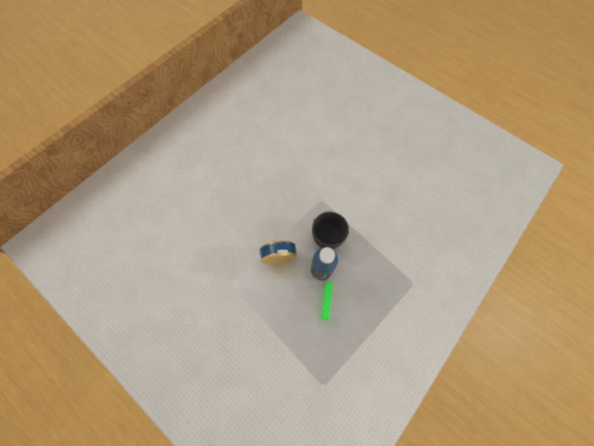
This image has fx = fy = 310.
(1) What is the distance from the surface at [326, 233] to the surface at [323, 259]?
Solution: 16.1 centimetres
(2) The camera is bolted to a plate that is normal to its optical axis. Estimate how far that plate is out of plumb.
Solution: 69°
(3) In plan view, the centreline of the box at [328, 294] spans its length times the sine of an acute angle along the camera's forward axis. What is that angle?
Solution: 81°
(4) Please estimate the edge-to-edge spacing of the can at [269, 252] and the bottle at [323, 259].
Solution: 3.6 centimetres
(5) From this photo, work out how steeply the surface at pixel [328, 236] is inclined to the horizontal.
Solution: 0°
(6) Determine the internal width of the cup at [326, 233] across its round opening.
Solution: 8.0 centimetres
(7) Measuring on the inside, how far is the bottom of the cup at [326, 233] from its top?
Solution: 5.7 centimetres
